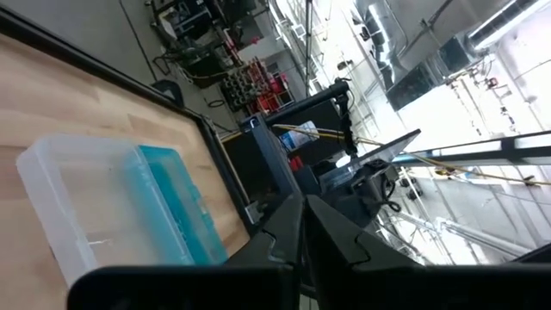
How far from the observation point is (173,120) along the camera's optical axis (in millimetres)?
611

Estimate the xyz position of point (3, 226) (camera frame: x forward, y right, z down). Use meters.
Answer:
(0.191, -0.190, 0.048)

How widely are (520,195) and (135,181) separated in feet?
11.87

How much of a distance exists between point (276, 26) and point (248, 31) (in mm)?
449

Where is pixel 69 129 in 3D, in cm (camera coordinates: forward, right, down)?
(28.9, -21.8, -3.0)

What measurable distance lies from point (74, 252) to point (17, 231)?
0.04 metres

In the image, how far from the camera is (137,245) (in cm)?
31.3

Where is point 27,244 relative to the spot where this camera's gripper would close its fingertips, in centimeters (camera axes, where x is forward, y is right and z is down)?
(9.1, -19.2, 4.3)

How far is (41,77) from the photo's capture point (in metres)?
0.29

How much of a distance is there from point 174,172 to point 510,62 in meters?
3.04

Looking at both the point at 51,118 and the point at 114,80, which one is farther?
the point at 114,80

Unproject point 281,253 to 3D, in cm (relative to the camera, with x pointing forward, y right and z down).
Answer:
(6.2, 0.1, 2.1)

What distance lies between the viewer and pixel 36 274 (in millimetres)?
197

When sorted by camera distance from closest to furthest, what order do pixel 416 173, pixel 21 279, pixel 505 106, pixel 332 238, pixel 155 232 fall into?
pixel 332 238 → pixel 21 279 → pixel 155 232 → pixel 505 106 → pixel 416 173

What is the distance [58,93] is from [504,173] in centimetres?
366.8

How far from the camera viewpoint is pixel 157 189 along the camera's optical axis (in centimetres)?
36.0

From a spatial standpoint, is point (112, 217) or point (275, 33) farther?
point (275, 33)

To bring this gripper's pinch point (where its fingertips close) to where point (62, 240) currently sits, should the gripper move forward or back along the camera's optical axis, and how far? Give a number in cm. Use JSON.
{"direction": "forward", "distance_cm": 10.9}

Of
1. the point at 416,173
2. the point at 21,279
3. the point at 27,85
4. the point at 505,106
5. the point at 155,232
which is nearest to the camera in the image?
the point at 21,279

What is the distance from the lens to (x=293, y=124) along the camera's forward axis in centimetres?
148.6

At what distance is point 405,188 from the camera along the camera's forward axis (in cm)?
437.4

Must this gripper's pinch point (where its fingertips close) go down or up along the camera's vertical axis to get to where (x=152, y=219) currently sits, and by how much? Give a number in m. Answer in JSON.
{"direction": "down", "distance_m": 0.059}

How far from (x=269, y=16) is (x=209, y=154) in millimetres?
4136

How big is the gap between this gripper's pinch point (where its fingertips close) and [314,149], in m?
1.52

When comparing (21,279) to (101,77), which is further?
(101,77)

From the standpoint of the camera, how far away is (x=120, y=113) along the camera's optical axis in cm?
40.3

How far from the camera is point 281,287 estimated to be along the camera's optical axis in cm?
3.5
